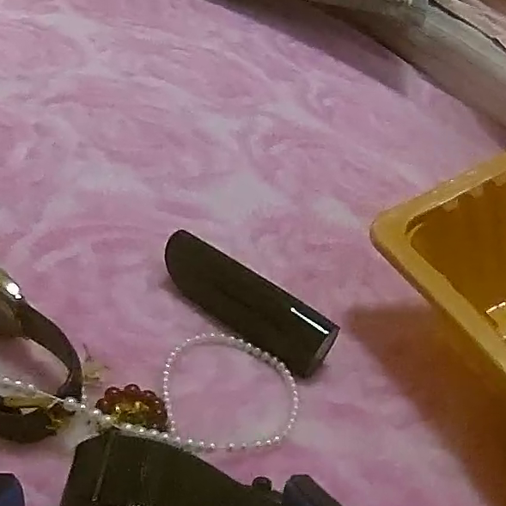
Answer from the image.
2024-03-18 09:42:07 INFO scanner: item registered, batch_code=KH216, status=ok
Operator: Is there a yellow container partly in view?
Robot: Yes, part of a yellow container is in view.
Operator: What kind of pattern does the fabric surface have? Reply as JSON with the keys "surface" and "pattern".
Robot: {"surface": "fabric", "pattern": "pale swirls on pink"}
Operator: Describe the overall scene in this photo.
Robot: Several small accessories lie on a pink, patterned fabric surface, including a strand of white beads, a dark cylindrical object, a watch-like item with a dark strap and a cluster of reddish-brown beads. A yellow plastic container is partly visible on the right, and dark gripper parts show along the bottom edge.
Operator: What is the length of the black tube at x=251, y=303 at its widest or tallest, whichever is longer (cm)? Roughly is fine. Use a full sentence.
Robot: In the real world, the longest dimension of the black tube at x=251, y=303 is about 8 centimetres.
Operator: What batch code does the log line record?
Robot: The log line records the batch code KH216.
Operator: the red bead charm at x=131, y=404 vs the black tube at x=251, y=303, which is further away
Use a full sentence.
Robot: Out of the red bead charm at x=131, y=404 and the black tube at x=251, y=303, the one further from the camera is the black tube.
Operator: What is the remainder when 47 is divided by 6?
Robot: The remainder is 5.
